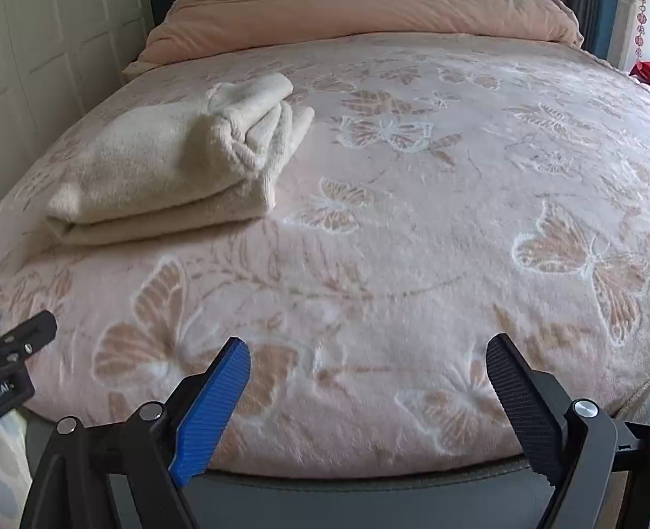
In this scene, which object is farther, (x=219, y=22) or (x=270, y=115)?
(x=219, y=22)

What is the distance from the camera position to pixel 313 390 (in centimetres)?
18.6

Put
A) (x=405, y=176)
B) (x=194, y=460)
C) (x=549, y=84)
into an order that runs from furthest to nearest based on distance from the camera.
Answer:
(x=549, y=84), (x=405, y=176), (x=194, y=460)

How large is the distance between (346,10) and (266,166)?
93.6 centimetres

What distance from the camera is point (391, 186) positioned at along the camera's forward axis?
297 millimetres

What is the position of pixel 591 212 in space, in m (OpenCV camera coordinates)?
(0.253, -0.048, 0.244)

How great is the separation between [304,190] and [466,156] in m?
0.17

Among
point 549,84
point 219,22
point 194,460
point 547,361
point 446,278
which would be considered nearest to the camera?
point 194,460

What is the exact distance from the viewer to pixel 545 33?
932 mm

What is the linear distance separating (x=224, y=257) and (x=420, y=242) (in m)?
0.15

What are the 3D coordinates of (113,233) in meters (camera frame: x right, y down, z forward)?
(-0.203, -0.026, 0.273)

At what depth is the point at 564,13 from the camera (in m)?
0.91

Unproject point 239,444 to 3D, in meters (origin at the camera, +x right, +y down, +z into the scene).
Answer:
(-0.055, 0.108, 0.178)

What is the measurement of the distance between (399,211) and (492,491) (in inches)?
8.69

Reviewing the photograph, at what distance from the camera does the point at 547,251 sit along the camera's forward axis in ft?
0.72

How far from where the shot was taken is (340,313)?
0.698 feet

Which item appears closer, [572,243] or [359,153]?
[572,243]

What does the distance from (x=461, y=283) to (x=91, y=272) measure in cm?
32.0

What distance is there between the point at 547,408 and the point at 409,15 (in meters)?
1.20

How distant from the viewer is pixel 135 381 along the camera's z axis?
7.60 inches

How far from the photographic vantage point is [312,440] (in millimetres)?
175

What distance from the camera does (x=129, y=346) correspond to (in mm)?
209

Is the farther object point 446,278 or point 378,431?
point 446,278
